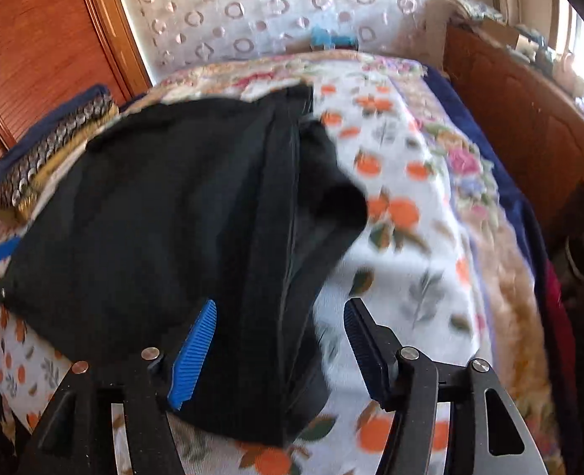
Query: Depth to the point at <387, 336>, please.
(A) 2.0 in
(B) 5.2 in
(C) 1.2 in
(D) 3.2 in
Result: D
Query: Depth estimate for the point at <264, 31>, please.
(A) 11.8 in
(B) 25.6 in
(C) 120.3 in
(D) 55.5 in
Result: D
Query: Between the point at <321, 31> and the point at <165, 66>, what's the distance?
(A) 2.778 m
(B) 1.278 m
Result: B
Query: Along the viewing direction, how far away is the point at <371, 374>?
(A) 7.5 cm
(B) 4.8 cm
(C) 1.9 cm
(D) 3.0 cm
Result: A
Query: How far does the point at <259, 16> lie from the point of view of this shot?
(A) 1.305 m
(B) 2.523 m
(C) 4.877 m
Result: A
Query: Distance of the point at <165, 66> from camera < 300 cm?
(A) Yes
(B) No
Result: A
